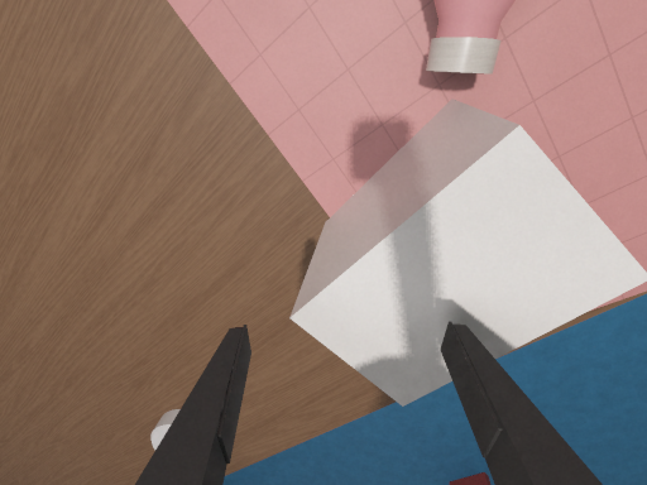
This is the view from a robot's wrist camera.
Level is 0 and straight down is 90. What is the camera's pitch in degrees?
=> 61 deg
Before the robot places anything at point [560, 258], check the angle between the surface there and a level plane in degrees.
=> 0 deg
